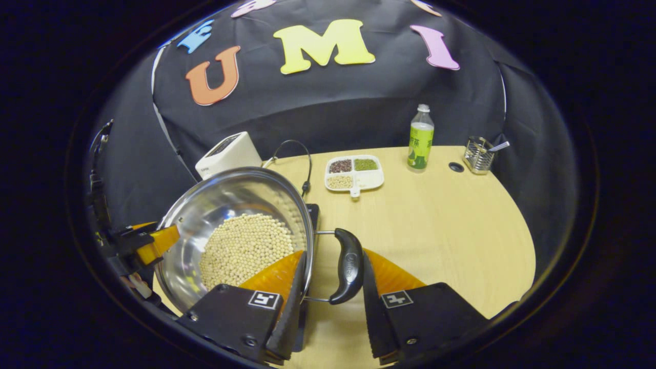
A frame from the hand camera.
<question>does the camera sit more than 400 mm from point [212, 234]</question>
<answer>No</answer>
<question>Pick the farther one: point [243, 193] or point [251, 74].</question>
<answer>Point [251, 74] sits farther back.</answer>
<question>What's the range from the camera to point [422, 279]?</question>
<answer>It's about 211 mm away.</answer>
